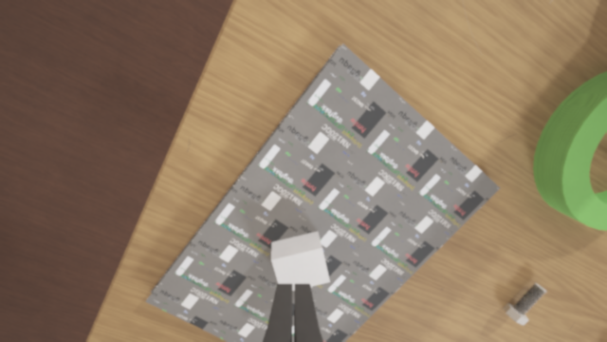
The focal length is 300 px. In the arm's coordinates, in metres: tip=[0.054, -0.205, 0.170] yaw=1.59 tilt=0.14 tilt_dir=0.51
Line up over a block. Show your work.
Block: at (300, 260)
Where the gripper would land: (287, 222)
Offset right in the image ≈ 0.008 m
Offset up in the image ≈ -0.016 m
Image right, in the arm's axes = (cos(yaw), sin(yaw)) = (cos(1.59), sin(1.59)) = (-0.019, 1.000)
Image up, in the arm's axes = (-sin(yaw), cos(yaw)) = (-1.000, -0.019)
Move = offset right · image right + offset up · image up = 0.008 · (-0.019, 1.000) + (-0.016) · (-1.000, -0.019) = (0.016, 0.008) m
New position = tip + move = (0.054, -0.205) + (0.016, 0.008) = (0.070, -0.197) m
Length of the move = √(0.016² + 0.008²) = 0.018 m
Lined up to begin with (within 0.02 m)? 0.018 < 0.02, so yes
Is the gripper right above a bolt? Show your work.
Bolt: at (524, 304)
Where the gripper would land: (287, 222)
Offset right in the image ≈ 0.201 m
Offset up in the image ≈ -0.084 m
Image right, in the arm's axes = (cos(yaw), sin(yaw)) = (cos(1.59), sin(1.59)) = (-0.019, 1.000)
Image up, in the arm's axes = (-sin(yaw), cos(yaw)) = (-1.000, -0.019)
Move = offset right · image right + offset up · image up = 0.201 · (-0.019, 1.000) + (-0.084) · (-1.000, -0.019) = (0.080, 0.203) m
New position = tip + move = (0.054, -0.205) + (0.080, 0.203) = (0.134, -0.002) m
Length of the move = √(0.080² + 0.203²) = 0.218 m
Lined up (within 0.02 m)? 0.218 ≥ 0.02, so no
